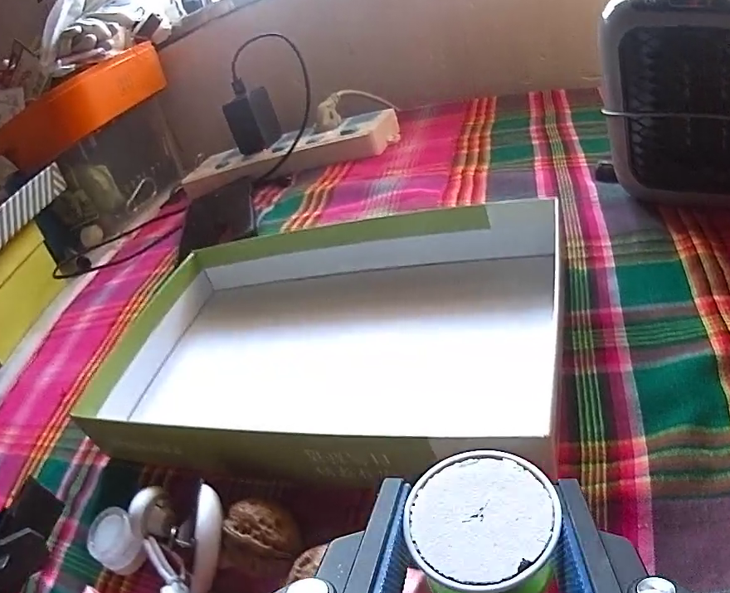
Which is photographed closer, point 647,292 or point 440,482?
point 440,482

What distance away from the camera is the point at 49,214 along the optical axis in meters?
0.63

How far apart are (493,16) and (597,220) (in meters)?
0.37

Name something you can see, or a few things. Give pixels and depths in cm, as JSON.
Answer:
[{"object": "small grey heater", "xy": [703, 99], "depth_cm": 21.5}]

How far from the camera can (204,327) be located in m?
0.32

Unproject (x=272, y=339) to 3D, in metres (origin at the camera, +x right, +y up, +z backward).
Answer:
(-0.053, -0.023, -0.285)

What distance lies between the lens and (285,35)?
0.60m

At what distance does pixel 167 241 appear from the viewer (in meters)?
0.50

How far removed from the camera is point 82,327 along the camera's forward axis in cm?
41.7

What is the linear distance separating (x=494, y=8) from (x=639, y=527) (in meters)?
0.56

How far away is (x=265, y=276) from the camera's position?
0.33 meters

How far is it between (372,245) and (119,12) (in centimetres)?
52.8

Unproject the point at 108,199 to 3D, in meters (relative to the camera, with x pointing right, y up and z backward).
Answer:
(-0.344, 0.135, -0.609)

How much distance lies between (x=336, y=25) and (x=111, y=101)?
292 mm

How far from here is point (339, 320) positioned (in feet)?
0.91

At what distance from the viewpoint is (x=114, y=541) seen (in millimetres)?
189

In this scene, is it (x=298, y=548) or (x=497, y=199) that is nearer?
(x=298, y=548)

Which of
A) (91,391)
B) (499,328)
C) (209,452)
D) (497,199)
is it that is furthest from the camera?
(497,199)
